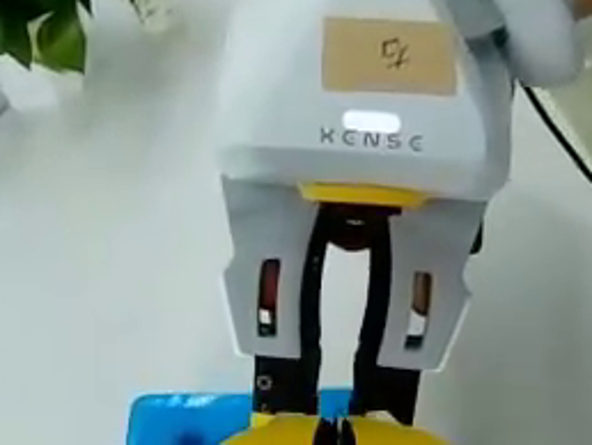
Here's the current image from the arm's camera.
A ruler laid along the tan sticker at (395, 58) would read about 25 mm.
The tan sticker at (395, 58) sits 88 mm from the camera.
